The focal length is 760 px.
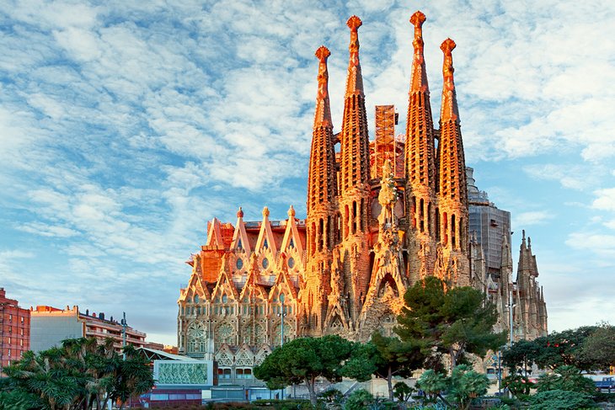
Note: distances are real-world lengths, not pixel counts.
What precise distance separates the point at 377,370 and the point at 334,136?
33.2 metres

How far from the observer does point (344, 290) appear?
65688mm

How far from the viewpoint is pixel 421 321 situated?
41.4 metres

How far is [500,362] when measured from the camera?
149ft

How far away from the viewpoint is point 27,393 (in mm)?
27516

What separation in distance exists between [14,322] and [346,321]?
3069cm

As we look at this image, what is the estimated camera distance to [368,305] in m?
63.2

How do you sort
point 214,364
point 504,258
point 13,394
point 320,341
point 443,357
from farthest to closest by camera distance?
1. point 504,258
2. point 443,357
3. point 214,364
4. point 320,341
5. point 13,394

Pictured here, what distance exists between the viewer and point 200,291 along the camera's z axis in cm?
7125

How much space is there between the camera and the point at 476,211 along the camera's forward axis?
78500mm

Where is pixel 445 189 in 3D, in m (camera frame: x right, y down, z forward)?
(12.02, -1.32, 65.94)

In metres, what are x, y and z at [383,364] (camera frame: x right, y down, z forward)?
(4.18, 8.72, 41.38)

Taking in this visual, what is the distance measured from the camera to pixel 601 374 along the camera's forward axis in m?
63.7

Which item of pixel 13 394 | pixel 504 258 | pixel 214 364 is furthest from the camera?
pixel 504 258

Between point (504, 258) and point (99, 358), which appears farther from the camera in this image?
point (504, 258)

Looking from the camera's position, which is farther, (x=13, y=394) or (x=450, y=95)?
(x=450, y=95)

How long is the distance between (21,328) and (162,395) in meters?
34.4

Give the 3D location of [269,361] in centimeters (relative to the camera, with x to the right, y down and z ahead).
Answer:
(-204, 832, 4012)

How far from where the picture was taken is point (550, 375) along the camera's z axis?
38688mm

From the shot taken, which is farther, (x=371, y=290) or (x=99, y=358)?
(x=371, y=290)

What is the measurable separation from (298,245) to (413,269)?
16.5 m

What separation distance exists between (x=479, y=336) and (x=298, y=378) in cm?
975

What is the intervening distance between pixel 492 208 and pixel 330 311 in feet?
80.1
